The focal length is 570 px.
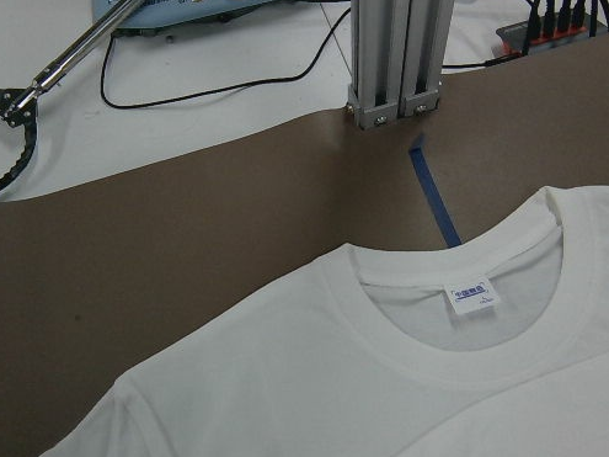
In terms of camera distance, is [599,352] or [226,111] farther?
[226,111]

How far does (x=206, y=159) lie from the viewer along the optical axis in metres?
0.465

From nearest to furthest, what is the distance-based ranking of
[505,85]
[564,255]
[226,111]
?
[564,255] < [505,85] < [226,111]

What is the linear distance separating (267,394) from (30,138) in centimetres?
40.5

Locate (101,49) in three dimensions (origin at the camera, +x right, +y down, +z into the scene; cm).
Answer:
(-24.4, -21.5, 68.1)

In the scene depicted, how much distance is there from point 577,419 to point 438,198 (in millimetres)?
173

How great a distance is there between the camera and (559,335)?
37.5cm

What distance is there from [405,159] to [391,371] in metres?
0.167

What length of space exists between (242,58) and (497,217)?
0.370 m

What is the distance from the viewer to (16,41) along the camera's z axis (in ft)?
2.308

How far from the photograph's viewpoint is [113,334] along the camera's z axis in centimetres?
40.0

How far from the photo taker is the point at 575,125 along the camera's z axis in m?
0.451

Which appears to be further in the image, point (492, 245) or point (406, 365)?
point (492, 245)

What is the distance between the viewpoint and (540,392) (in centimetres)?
35.8

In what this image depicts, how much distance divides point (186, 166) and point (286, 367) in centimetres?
18.7

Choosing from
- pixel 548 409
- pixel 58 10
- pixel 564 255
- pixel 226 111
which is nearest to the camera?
pixel 548 409

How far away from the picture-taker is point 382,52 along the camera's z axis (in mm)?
394

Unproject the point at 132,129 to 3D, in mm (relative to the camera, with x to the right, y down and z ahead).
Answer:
(-190, -109, 624)

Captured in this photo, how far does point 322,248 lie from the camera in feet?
1.373

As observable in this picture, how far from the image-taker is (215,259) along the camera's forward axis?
42.1 cm

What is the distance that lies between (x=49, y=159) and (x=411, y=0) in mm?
431

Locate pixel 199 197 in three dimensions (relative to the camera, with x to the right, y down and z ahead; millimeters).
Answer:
(-83, -24, 448)

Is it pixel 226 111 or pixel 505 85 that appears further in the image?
pixel 226 111
